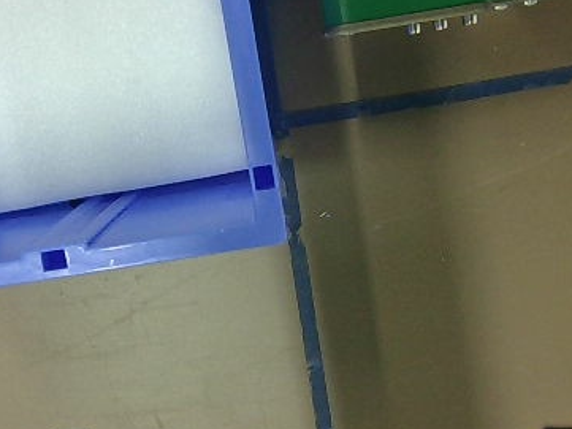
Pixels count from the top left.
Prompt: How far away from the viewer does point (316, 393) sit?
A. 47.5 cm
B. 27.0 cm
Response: A

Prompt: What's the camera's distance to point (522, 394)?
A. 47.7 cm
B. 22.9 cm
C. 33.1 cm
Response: A

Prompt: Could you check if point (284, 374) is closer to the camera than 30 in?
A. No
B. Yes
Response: B

